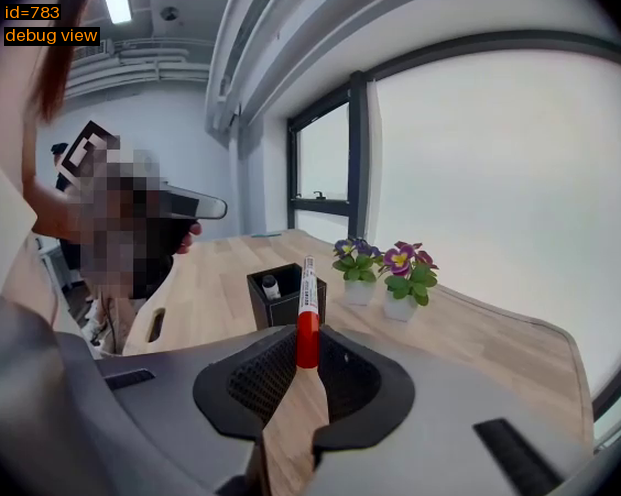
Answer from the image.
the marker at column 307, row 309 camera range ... 0.117 meters
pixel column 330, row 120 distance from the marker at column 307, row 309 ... 1.393 meters
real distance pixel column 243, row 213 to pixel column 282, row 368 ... 2.389 meters
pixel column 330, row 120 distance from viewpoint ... 1.063 meters
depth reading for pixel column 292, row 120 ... 1.407 meters
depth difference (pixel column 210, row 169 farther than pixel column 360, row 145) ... 1.127 meters
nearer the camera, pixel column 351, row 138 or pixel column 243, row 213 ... pixel column 351, row 138
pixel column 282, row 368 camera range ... 0.083 meters
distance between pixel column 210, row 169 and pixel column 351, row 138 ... 2.014 meters
